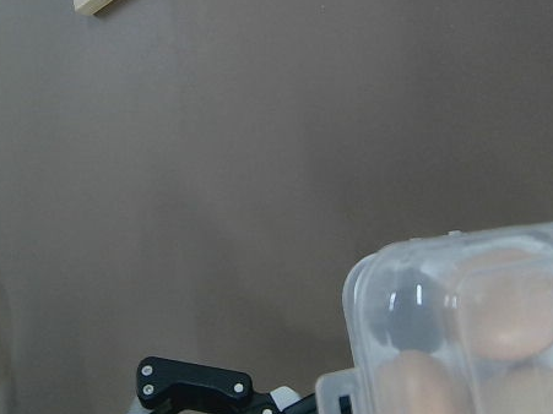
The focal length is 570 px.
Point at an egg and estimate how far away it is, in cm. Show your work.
Location: (423, 403)
Endpoints: (375, 398), (469, 398)
Size in pixels = 469 - 375 = 94 px
Actual size ≈ 3.8 cm
Depth = focal length · actual size / size in pixels = 570 · 3.8 / 94 = 23.0 cm
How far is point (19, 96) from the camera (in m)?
0.567
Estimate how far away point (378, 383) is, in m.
0.239
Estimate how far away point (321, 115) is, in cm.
33.3
